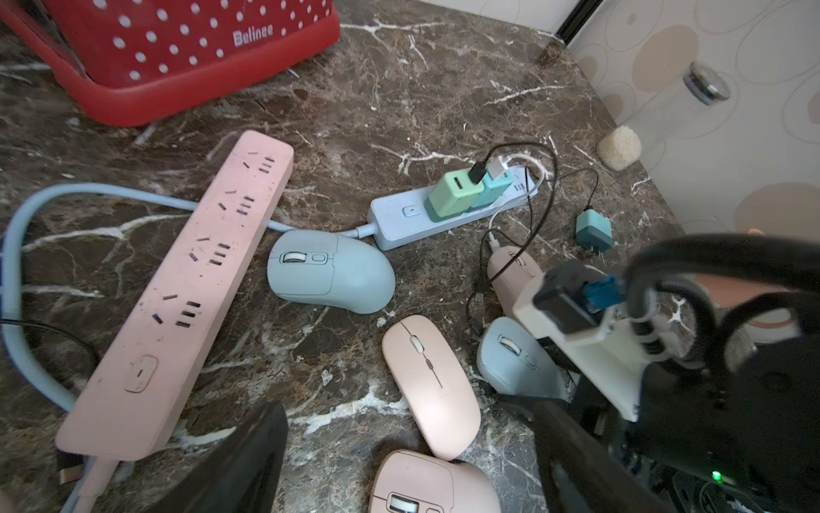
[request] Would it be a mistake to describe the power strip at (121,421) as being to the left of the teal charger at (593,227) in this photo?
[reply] no
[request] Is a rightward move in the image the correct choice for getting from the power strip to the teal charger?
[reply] yes
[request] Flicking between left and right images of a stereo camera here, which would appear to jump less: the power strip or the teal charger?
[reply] the teal charger
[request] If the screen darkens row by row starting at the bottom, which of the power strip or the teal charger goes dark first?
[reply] the power strip
